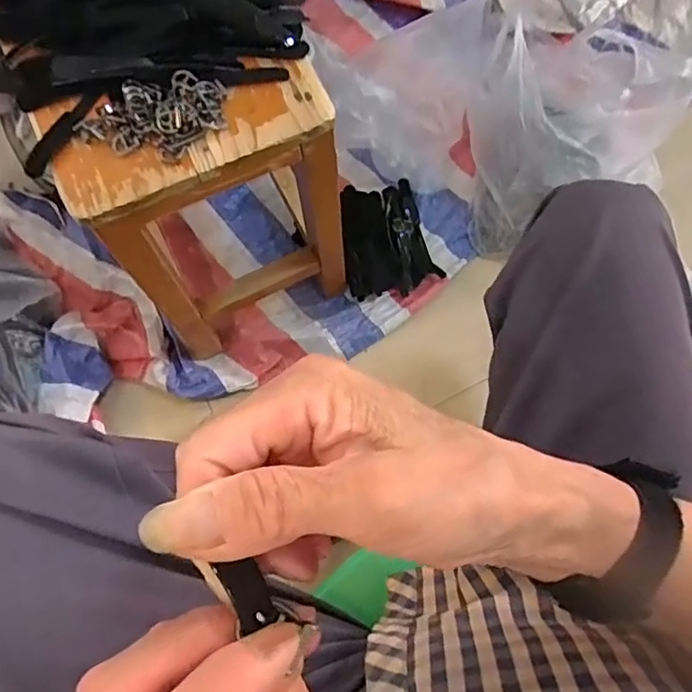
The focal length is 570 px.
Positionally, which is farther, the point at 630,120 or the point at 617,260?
the point at 630,120

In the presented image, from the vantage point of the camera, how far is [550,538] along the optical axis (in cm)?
18.7

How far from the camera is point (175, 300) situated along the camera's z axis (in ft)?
1.961

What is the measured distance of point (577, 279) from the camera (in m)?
0.407

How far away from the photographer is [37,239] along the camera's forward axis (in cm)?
84.8

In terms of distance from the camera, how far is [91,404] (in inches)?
28.30

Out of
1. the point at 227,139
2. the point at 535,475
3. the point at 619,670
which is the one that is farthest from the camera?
the point at 227,139

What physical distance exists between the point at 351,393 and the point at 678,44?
1.109 metres

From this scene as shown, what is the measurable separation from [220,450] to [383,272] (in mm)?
678

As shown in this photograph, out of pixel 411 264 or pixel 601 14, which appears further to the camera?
pixel 601 14

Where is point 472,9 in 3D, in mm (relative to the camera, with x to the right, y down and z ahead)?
(172, -457, 773)

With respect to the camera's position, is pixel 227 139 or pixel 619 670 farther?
pixel 227 139

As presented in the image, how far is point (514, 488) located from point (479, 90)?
814 mm

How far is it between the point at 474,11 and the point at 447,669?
31.34 inches

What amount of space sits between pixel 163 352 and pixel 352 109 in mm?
405

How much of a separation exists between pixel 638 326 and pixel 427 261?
454mm

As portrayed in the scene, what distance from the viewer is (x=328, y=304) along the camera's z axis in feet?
2.703

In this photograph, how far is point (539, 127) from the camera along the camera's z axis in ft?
2.319

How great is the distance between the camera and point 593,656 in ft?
0.946

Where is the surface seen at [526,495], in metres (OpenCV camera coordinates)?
(0.055, 0.045, 0.173)

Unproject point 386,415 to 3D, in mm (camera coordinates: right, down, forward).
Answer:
(12, 20, 166)

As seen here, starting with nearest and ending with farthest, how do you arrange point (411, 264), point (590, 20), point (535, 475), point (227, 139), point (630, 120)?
1. point (535, 475)
2. point (227, 139)
3. point (630, 120)
4. point (411, 264)
5. point (590, 20)

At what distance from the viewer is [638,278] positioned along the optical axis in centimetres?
40.3
